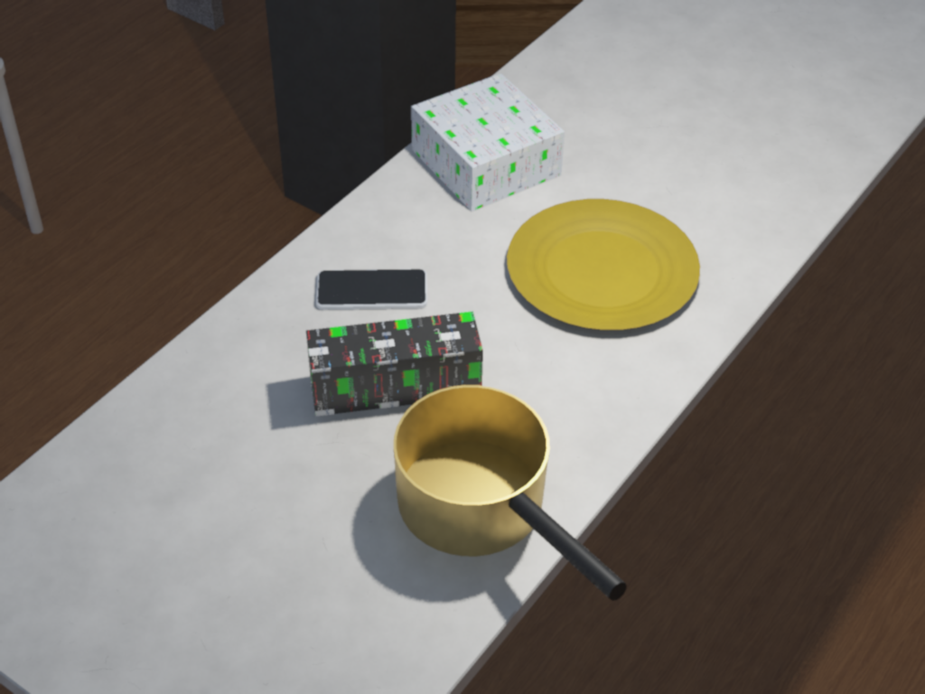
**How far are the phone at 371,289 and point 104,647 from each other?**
0.59 metres

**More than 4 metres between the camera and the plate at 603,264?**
no

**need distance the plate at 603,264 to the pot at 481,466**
0.38 metres

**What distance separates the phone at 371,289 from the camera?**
1.86 metres

